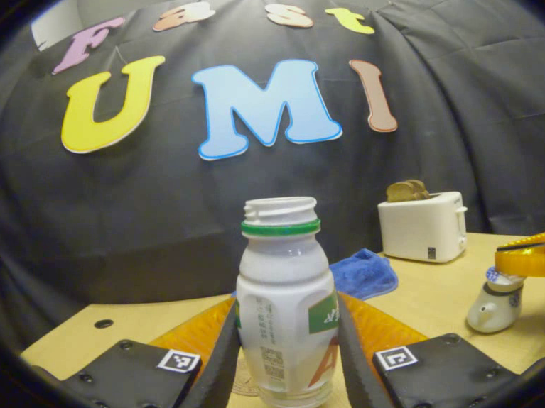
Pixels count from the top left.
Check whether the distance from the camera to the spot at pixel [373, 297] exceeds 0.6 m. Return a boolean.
False

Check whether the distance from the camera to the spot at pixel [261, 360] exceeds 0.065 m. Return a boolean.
True

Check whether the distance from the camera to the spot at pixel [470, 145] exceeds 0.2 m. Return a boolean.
True

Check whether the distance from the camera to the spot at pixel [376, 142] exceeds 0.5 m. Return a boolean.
True

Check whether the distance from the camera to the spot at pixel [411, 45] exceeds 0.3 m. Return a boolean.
True

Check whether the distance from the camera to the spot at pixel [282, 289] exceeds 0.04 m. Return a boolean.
True

